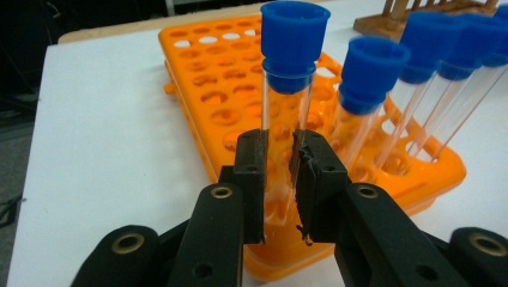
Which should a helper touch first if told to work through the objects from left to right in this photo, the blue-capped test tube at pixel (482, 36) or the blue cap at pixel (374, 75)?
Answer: The blue cap
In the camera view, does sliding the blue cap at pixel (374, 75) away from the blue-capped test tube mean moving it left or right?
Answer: Left
